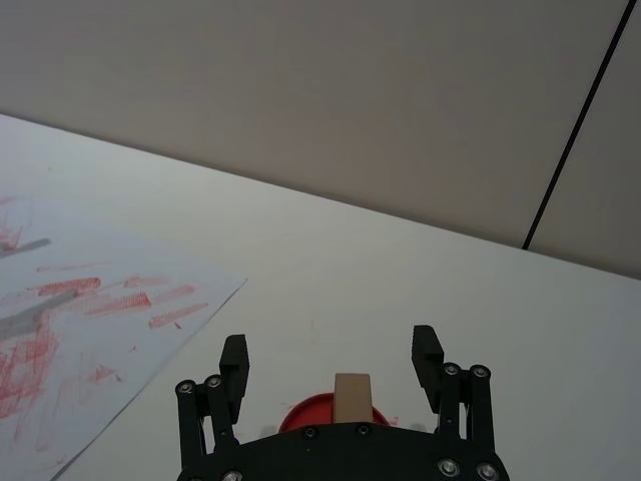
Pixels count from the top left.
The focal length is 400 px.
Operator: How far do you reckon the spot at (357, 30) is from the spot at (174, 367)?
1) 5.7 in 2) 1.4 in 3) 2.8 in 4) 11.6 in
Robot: 4
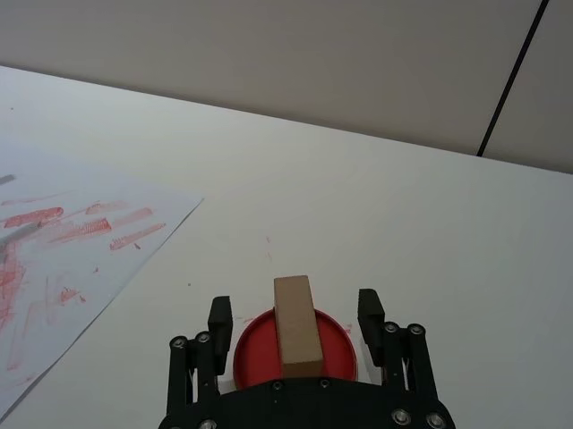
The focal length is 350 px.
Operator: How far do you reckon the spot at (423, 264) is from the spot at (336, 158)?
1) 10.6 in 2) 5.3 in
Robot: 2
